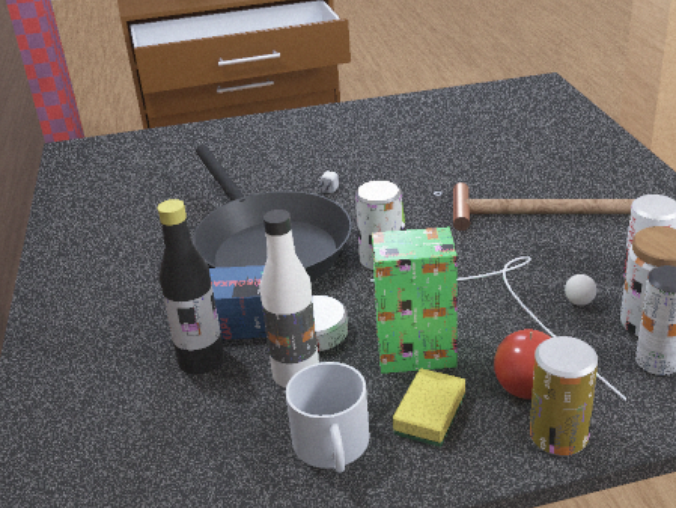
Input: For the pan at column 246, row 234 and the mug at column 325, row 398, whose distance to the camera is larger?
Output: the pan
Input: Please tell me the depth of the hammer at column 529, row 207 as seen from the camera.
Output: roughly 134 cm
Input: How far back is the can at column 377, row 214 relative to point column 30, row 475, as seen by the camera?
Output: roughly 22 cm
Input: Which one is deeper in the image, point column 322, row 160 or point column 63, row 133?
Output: point column 63, row 133
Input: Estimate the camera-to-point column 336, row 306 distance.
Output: roughly 113 cm
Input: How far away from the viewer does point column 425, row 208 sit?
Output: roughly 139 cm
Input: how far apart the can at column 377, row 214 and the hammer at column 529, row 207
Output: roughly 29 cm
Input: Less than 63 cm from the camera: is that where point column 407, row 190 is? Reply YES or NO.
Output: NO
